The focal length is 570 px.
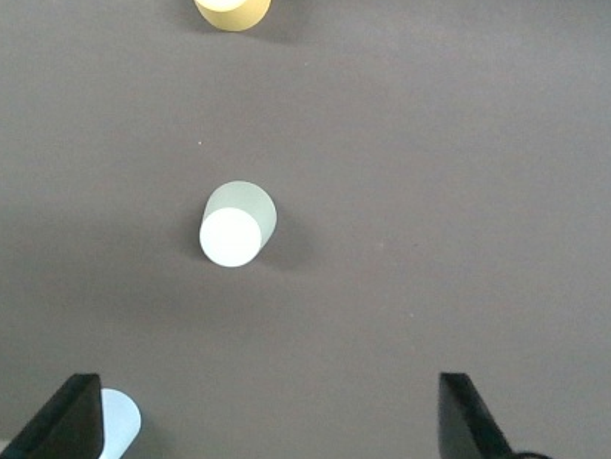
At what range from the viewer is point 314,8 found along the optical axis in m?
0.556

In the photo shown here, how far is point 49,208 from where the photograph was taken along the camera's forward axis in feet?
1.991

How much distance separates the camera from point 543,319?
25.08 inches

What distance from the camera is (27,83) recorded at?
0.574m

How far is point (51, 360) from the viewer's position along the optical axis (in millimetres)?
651

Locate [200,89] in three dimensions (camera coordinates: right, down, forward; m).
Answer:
(-0.108, -0.143, 0.576)

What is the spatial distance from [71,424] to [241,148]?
47.5 cm

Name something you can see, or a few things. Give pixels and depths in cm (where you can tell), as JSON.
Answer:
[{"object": "blue cup", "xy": [113, 436]}, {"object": "mint cup", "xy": [235, 225], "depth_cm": 50.7}]

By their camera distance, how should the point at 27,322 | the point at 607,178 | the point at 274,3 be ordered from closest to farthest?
the point at 274,3
the point at 607,178
the point at 27,322

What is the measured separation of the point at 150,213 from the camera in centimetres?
60.8

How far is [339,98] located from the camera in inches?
22.75

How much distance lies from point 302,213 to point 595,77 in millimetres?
329

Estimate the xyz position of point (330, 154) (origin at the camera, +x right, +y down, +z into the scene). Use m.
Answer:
(0.026, -0.078, 0.592)

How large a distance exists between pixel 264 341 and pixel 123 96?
303 mm

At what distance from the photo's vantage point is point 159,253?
0.619 m

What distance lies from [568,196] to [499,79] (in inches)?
5.71

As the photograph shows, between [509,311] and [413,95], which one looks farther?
[509,311]

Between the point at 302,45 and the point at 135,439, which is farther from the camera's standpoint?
the point at 135,439
